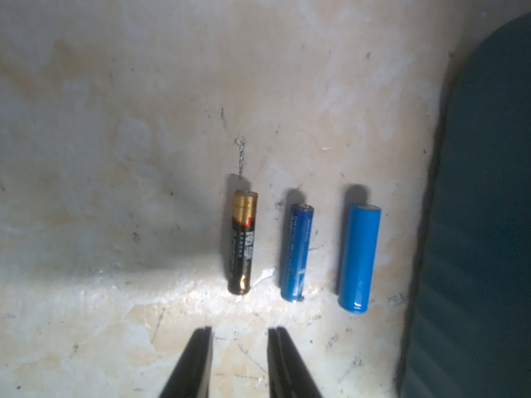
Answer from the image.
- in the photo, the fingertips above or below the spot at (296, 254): Below.
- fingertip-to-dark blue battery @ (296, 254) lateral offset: Right 2.2 centimetres.
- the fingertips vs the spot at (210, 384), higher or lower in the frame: Higher.
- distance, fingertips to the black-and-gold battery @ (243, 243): 3.4 centimetres.
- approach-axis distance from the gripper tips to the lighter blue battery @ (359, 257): 3.5 centimetres.
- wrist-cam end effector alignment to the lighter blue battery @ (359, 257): Right 5.1 centimetres; up 0.6 centimetres.
